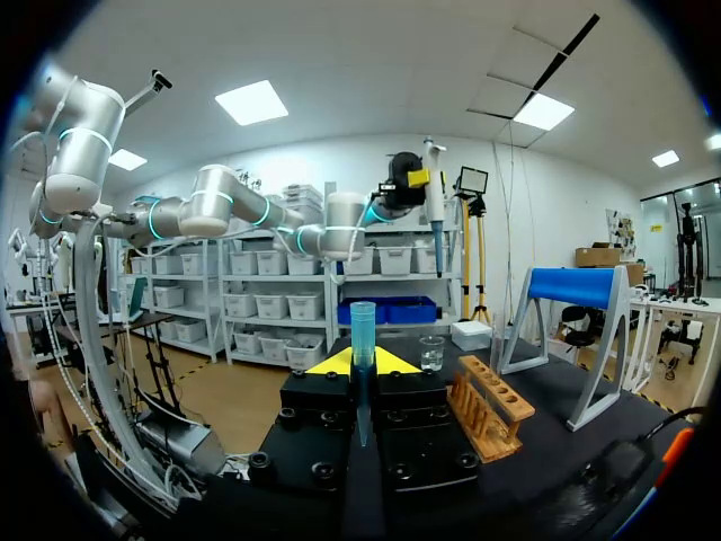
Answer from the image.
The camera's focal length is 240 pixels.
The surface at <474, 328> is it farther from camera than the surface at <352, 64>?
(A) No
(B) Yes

A

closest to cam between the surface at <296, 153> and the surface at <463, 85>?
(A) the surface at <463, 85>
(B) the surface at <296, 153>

A

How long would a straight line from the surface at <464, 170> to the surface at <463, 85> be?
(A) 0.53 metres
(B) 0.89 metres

B

